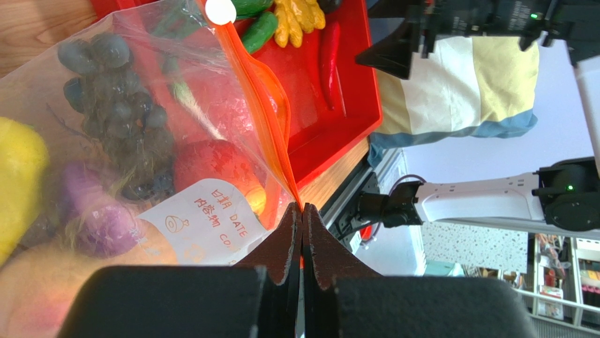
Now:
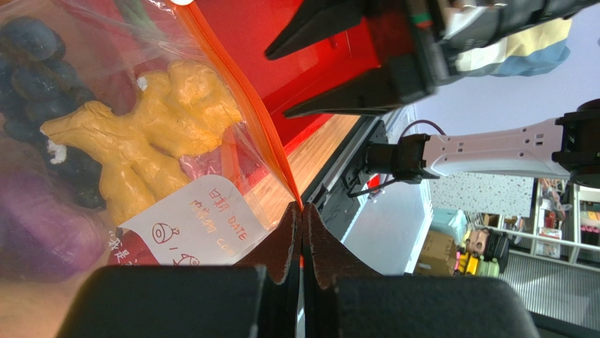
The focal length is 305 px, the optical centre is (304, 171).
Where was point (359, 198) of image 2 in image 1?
[351, 243]
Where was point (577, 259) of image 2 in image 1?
[581, 322]
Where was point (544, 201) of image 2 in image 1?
[543, 257]
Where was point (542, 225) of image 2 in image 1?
[542, 283]
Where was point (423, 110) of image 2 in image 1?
[413, 165]
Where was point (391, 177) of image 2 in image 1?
[382, 225]
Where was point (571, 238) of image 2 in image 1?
[573, 298]
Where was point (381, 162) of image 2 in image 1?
[372, 209]
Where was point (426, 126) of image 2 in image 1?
[416, 179]
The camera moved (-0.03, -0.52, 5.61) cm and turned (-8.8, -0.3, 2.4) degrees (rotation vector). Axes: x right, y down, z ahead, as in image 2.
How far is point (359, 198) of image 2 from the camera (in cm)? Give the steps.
Same point in image 1: (351, 243)
Lens distortion: small
Corrected for the turn = (351, 243) rotated by (8.8, 0.3, -2.4) degrees = (353, 193)
Parallax in x = 353 - 359 = -6 px, too small to triangulate
Estimated depth ≈ 63.7 cm
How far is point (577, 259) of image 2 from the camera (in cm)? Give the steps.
Same point in image 1: (581, 322)
Lens distortion: small
Corrected for the turn = (581, 322) rotated by (8.8, 0.3, -2.4) degrees = (573, 257)
Parallax in x = 573 - 577 = -4 px, too small to triangulate
Estimated depth ≈ 329.9 cm
